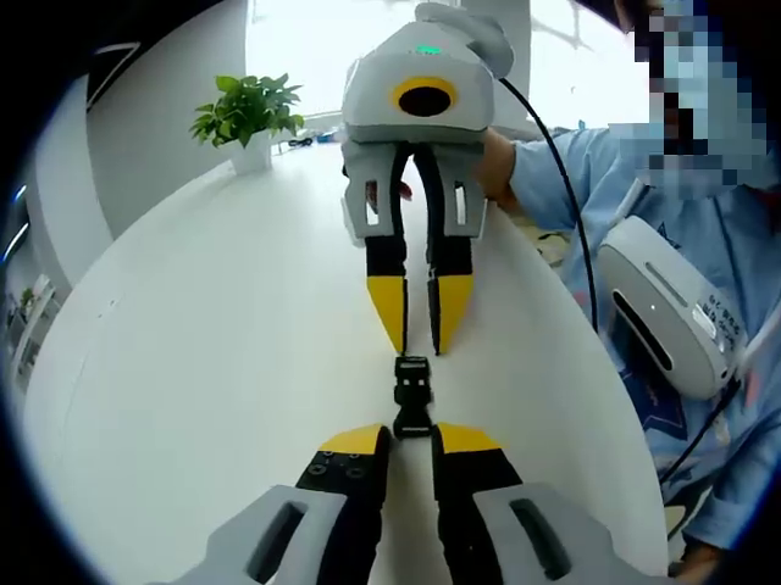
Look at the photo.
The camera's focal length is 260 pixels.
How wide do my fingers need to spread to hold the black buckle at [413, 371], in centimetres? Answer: 2.1 centimetres.
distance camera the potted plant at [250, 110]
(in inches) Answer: 18.3 inches.
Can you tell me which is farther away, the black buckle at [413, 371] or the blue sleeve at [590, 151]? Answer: The blue sleeve.
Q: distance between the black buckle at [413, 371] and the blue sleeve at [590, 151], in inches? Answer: 12.3 inches.
